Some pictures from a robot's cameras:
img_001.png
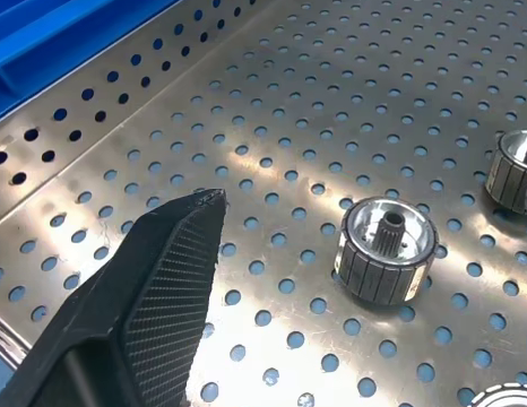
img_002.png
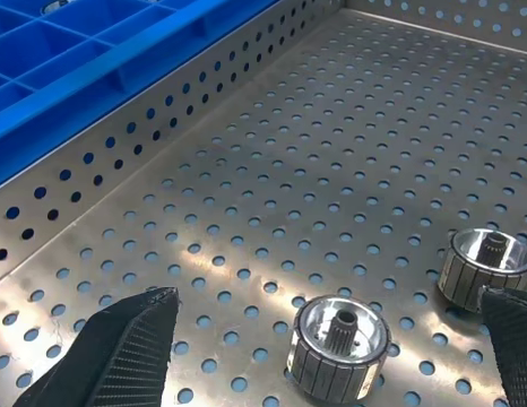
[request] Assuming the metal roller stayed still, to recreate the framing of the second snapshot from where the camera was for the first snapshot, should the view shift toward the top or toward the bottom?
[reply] Toward the top.
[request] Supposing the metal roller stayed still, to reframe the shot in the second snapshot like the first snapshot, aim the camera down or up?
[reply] Down.
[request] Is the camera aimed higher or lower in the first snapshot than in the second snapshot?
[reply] Lower.
